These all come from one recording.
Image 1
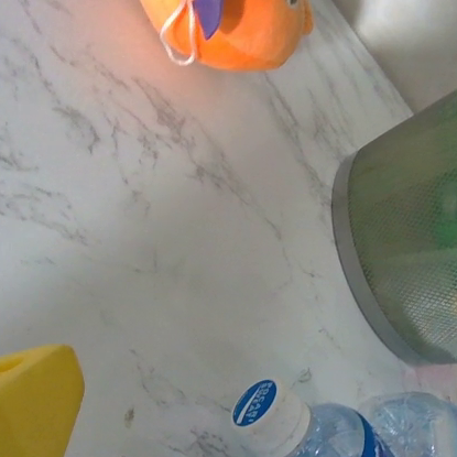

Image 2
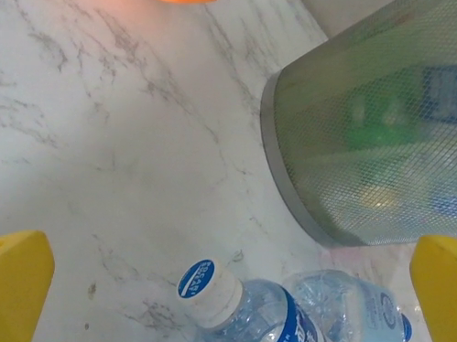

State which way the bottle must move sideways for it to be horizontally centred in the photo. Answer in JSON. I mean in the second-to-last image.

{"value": "left"}

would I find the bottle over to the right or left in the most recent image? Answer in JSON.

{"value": "right"}

